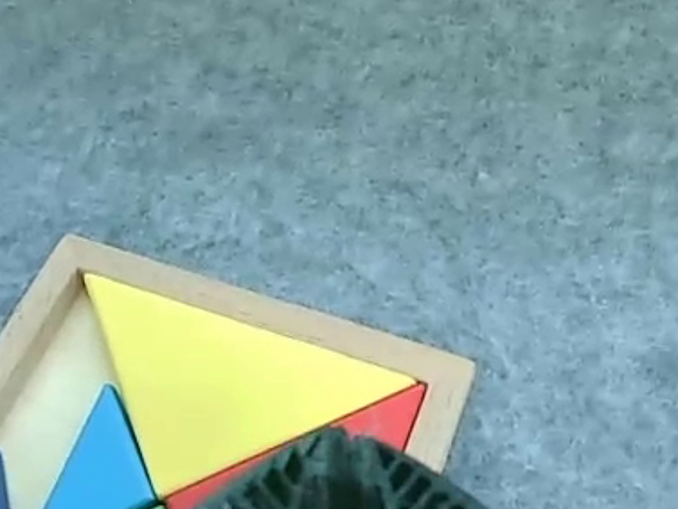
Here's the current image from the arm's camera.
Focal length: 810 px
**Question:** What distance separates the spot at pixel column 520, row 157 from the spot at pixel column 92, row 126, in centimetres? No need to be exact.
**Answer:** 13 centimetres

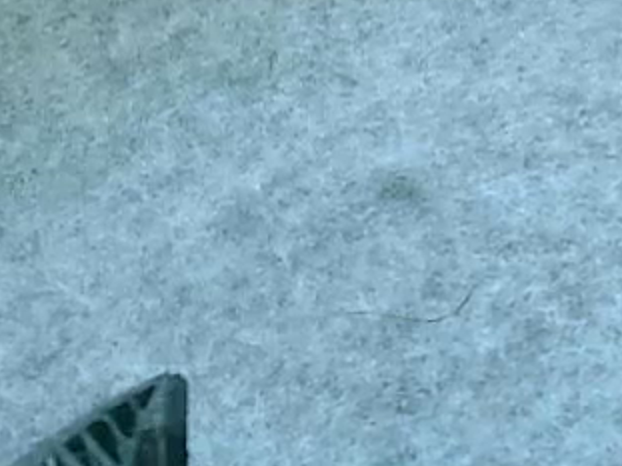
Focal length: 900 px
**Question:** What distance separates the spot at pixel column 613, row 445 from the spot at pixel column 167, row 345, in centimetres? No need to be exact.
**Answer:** 9 centimetres

